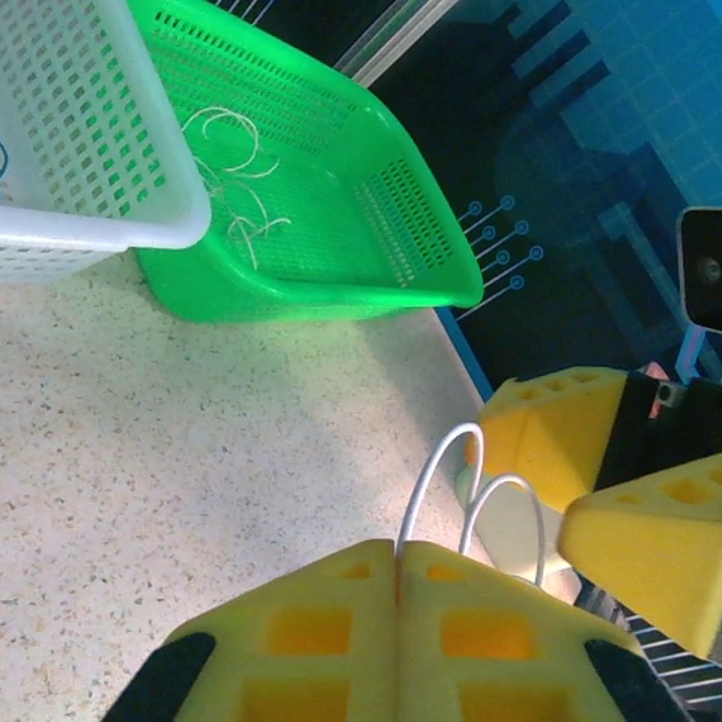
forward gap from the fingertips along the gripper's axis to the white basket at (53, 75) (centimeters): 32
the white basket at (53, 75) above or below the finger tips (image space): above
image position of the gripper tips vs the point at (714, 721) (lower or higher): higher
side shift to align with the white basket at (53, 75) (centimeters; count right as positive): -21
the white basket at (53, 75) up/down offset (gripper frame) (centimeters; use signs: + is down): -7
